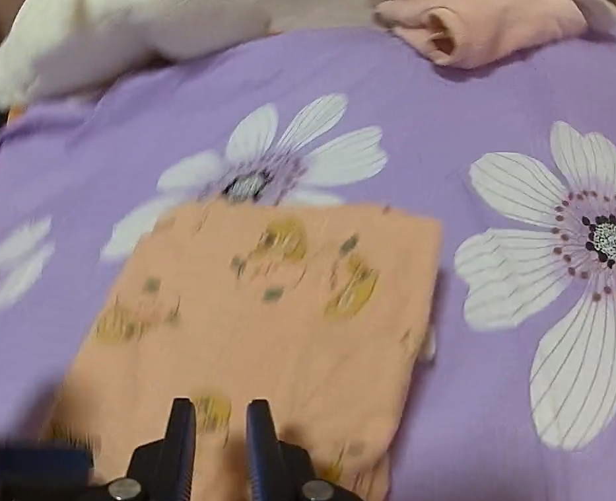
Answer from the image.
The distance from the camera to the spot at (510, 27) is 32.5 centimetres.
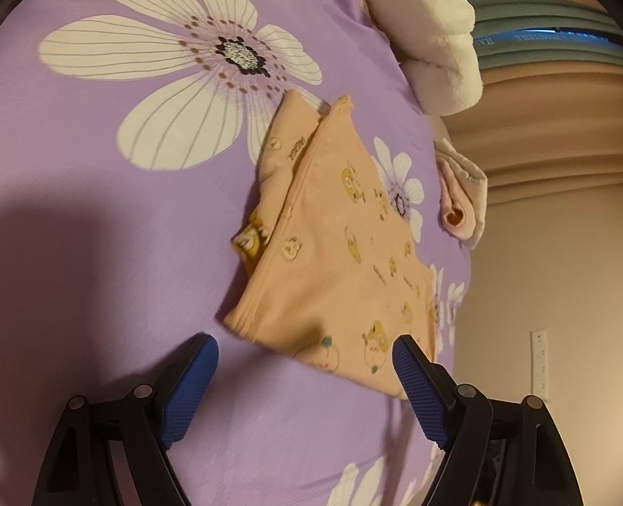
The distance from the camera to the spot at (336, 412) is 17.1 centimetres.
